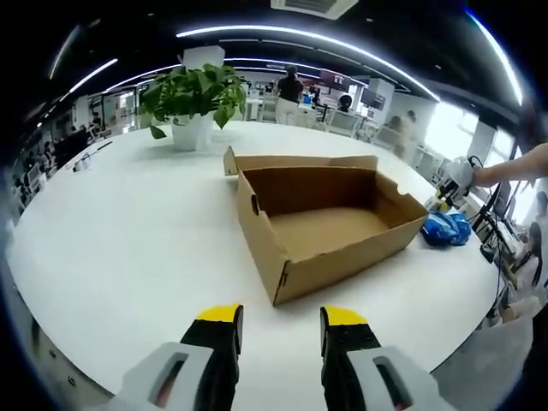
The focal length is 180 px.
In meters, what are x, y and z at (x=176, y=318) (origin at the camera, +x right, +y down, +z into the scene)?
(-0.116, 0.105, 0.154)

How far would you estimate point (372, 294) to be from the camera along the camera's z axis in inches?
8.49

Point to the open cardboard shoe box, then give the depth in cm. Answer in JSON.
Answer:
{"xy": [321, 218], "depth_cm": 32.0}

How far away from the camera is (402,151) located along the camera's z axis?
2900 mm

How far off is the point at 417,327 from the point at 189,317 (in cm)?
30.2

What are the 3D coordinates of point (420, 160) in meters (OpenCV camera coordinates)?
(3.258, -1.463, 3.113)

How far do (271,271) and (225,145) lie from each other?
1.757 ft

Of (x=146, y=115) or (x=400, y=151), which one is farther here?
(x=400, y=151)

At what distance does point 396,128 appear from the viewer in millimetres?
2232

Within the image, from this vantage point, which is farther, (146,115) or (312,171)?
(146,115)

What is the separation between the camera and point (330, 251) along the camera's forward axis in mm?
152

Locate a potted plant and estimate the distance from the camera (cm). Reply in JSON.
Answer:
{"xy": [193, 103], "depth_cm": 36.5}

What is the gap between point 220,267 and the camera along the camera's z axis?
0.716 feet

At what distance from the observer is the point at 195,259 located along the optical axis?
220 mm

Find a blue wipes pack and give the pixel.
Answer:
(447, 229)

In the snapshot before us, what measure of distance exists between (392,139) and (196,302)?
328.4 centimetres

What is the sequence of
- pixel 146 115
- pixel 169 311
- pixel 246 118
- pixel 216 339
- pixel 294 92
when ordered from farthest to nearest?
pixel 246 118
pixel 294 92
pixel 146 115
pixel 169 311
pixel 216 339

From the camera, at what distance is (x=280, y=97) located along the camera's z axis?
88.90 inches

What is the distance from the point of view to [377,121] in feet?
9.934

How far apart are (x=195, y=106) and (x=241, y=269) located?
0.454 m
